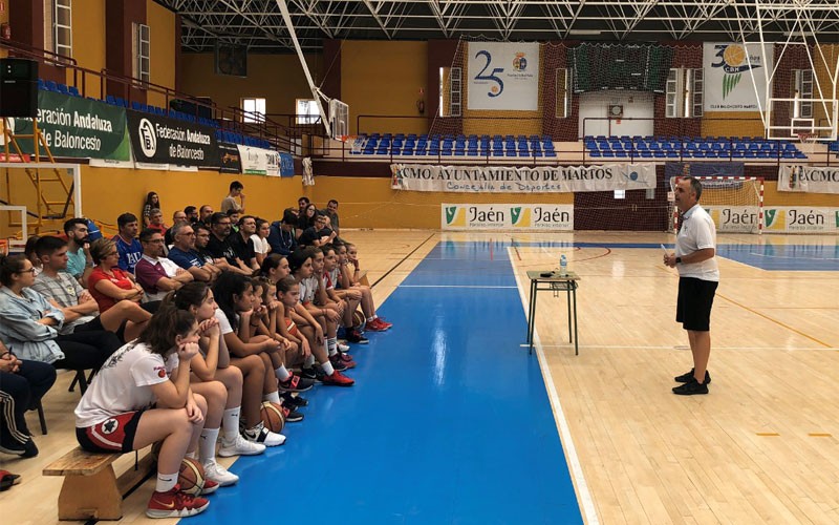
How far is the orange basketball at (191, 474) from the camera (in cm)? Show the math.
Endpoints: (191, 458), (191, 494)
Actual size ≈ 20.0 cm
Size in pixels = 494 - 458 = 36 px
Focal length ≈ 790 px
Depth = focal length × actual size / size in pixels = 790 × 20.0 / 36 = 438.9 cm
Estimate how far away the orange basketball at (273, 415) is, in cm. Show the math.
Endpoints: (273, 403), (273, 431)
Actual size ≈ 20.0 cm
Size in pixels = 431 - 403 = 28 px
Depth = focal length × actual size / size in pixels = 790 × 20.0 / 28 = 564.3 cm
